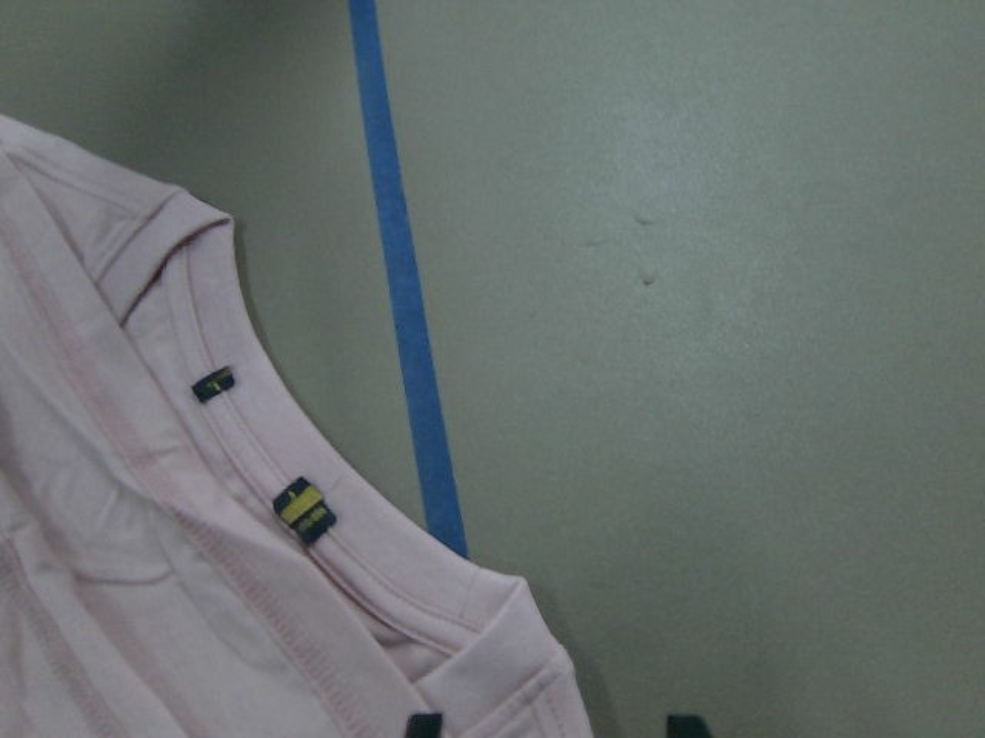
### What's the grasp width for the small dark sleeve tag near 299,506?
0.016 metres

